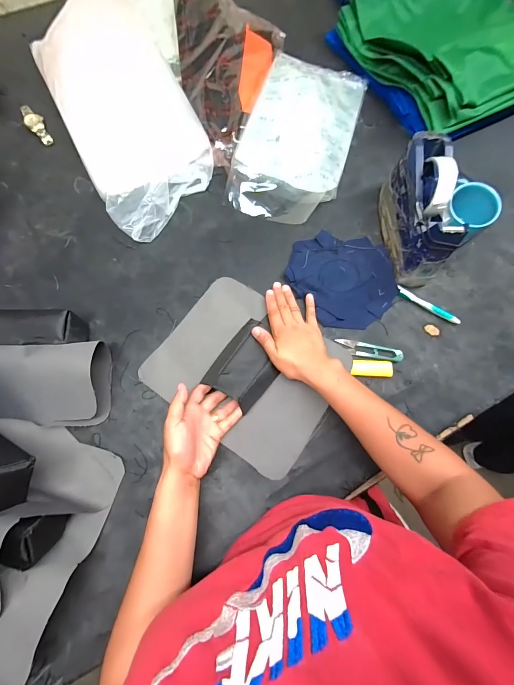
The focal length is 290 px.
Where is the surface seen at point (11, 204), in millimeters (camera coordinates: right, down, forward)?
(-442, -250, 530)

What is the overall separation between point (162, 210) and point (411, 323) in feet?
1.548

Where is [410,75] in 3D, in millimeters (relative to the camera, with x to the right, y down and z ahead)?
(292, -506, 558)

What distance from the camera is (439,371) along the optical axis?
0.462 m

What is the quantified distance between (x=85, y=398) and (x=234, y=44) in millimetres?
696

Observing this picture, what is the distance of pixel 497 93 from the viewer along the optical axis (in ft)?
1.787

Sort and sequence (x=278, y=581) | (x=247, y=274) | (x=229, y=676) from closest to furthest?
(x=229, y=676), (x=278, y=581), (x=247, y=274)

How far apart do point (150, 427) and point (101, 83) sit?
63.4 cm

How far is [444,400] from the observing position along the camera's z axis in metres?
0.449

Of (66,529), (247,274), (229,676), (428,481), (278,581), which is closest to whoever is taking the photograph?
(229,676)

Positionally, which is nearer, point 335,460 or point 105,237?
point 335,460

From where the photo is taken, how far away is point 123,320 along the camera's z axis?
1.546 ft

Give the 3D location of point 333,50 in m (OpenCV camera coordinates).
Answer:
(0.170, -0.649, 0.653)

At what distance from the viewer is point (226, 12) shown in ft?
1.855

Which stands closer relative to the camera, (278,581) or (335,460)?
(278,581)

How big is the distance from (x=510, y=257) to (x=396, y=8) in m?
0.595

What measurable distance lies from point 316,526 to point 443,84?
0.720 m

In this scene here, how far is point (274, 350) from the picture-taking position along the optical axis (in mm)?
429

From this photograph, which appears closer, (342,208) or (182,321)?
(182,321)

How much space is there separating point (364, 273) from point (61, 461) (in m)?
0.541

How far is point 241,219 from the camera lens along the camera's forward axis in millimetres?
533

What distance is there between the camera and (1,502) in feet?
1.047

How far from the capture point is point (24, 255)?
1.656 ft
